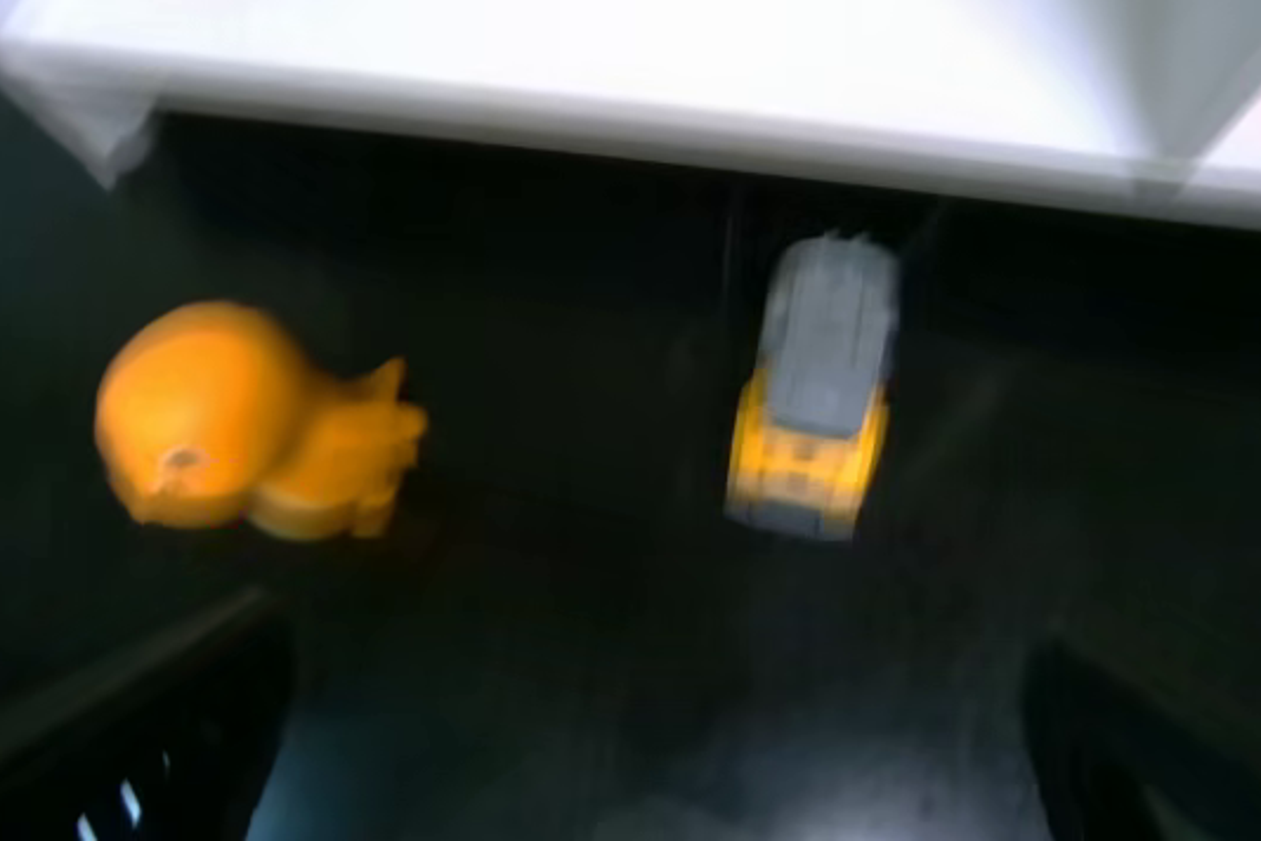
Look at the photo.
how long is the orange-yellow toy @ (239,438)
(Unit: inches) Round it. around 5 inches
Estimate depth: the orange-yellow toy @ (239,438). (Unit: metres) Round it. 0.26 metres from the camera.
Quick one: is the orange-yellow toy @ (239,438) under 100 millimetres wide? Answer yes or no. yes
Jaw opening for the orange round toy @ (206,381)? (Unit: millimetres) The orange round toy @ (206,381): about 62 millimetres.
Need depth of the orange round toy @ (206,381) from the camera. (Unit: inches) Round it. 10 inches, roughly.
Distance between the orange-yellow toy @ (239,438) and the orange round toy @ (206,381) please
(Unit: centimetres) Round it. Looks like 2 centimetres.
